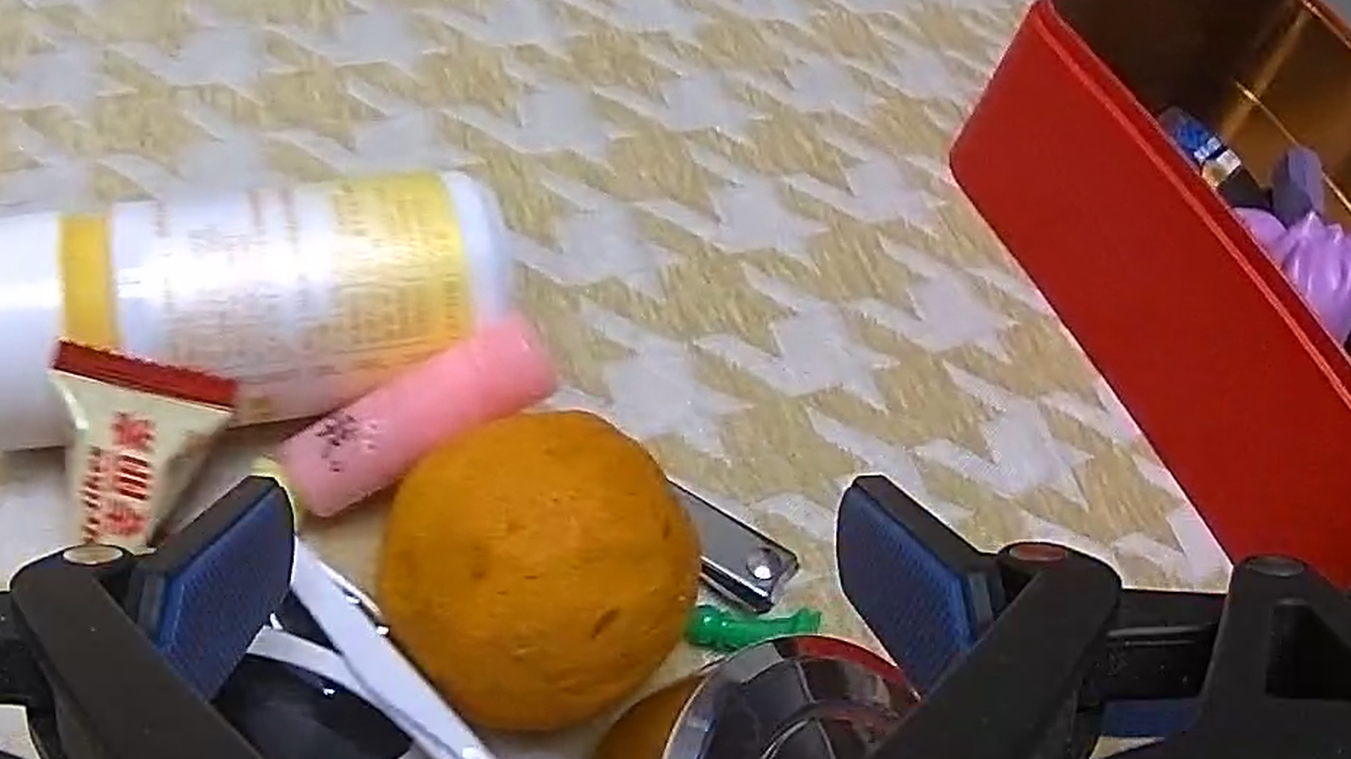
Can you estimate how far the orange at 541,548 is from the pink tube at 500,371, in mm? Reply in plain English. The pink tube at 500,371 and the orange at 541,548 sit about 42 mm from each other.
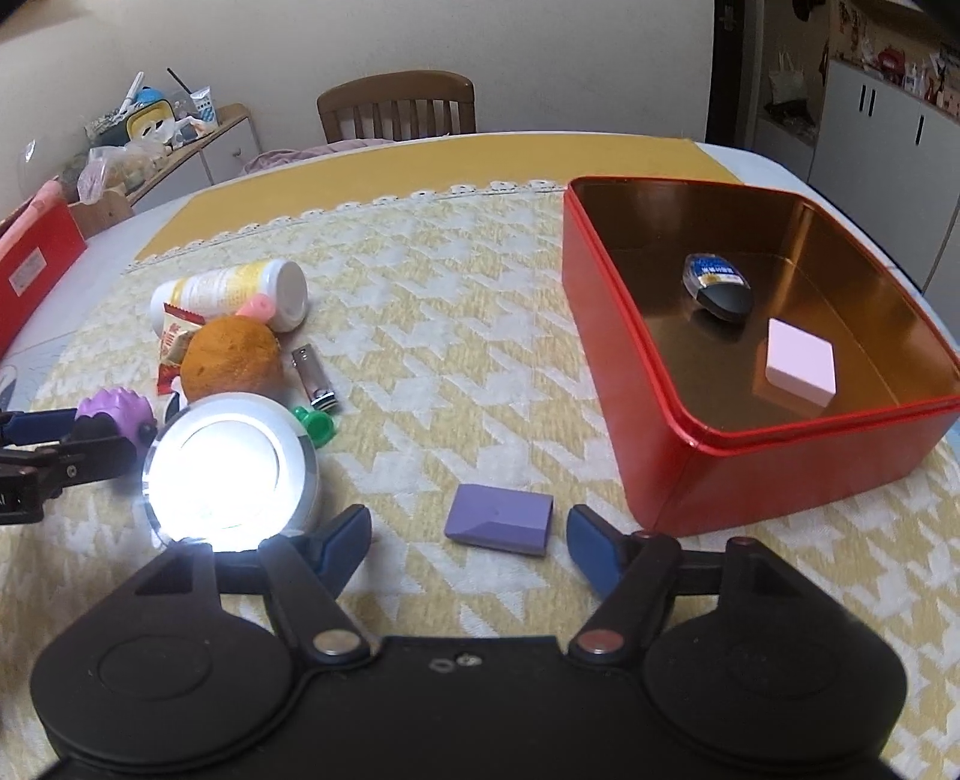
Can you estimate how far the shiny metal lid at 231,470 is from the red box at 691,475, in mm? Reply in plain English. The red box at 691,475 and the shiny metal lid at 231,470 sit about 161 mm from each other.
